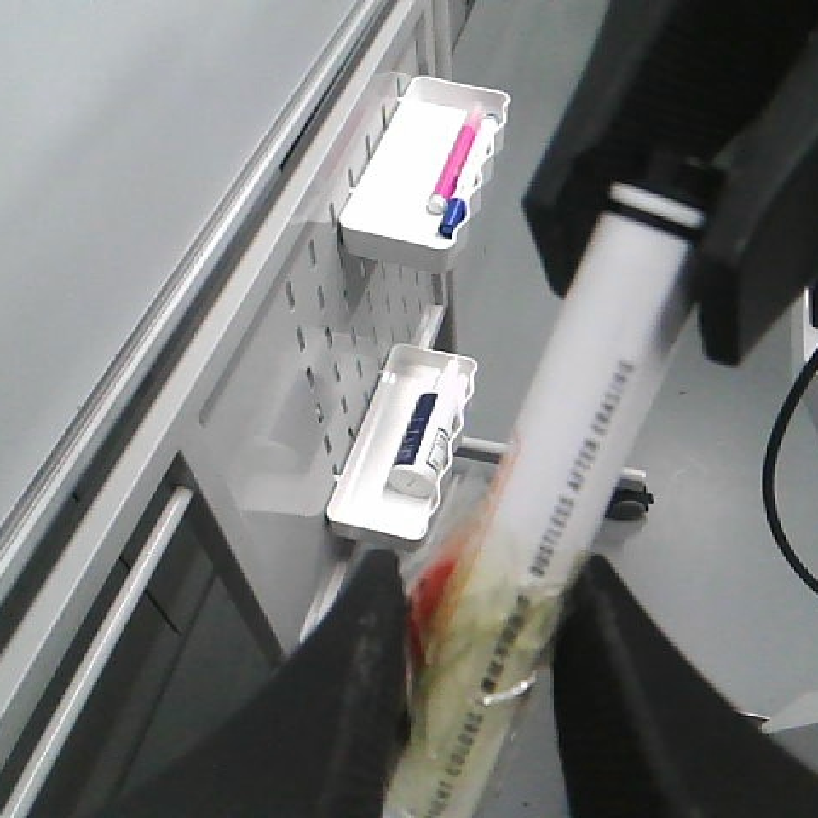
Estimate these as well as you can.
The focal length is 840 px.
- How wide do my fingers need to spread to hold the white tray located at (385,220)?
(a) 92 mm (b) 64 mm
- a
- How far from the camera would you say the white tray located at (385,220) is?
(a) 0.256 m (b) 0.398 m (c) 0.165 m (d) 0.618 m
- d
